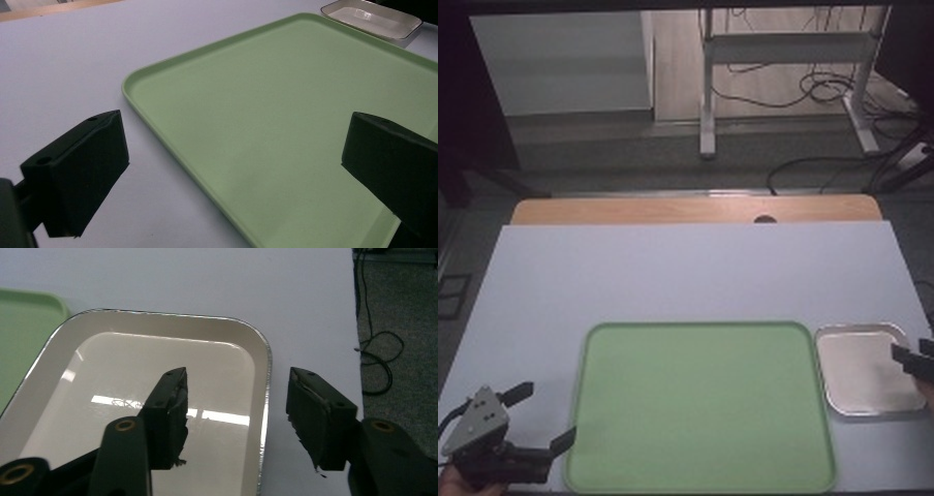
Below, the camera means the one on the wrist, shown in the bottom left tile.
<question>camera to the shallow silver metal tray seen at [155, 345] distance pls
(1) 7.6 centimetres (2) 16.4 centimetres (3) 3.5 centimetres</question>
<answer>2</answer>
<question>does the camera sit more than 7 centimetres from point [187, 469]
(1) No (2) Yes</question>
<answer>2</answer>
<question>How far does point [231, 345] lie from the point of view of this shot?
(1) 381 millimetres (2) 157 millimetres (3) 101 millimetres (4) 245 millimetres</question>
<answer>2</answer>
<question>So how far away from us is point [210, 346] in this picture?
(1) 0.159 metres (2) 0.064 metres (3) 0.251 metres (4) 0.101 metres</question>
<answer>1</answer>
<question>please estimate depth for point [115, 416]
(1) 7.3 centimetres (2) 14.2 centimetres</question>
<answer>2</answer>
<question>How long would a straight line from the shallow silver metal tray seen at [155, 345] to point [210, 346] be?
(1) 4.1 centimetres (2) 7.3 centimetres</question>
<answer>1</answer>
